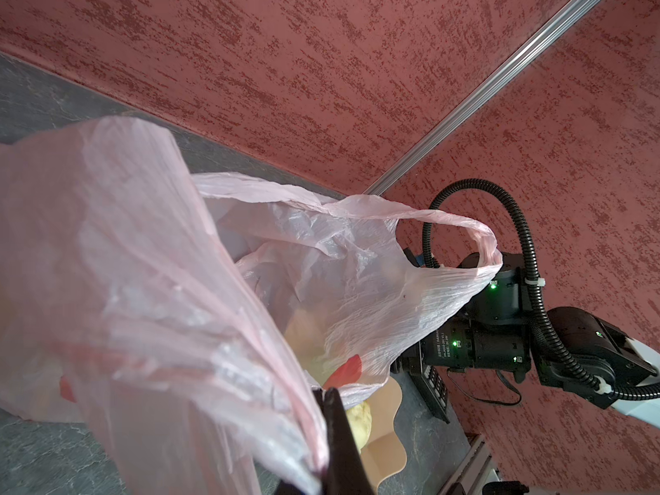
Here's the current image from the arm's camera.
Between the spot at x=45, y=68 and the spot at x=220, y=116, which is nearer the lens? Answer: the spot at x=45, y=68
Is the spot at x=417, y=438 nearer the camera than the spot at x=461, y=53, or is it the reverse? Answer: the spot at x=417, y=438
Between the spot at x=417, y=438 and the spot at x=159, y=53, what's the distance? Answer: 79.8 centimeters
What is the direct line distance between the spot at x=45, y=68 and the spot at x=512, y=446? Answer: 115.9 centimeters
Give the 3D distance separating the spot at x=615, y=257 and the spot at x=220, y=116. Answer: 88.1 centimeters
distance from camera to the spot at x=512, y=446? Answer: 69.0 centimeters
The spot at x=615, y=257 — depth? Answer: 60.8 centimeters
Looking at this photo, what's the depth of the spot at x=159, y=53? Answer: 44.8 centimeters
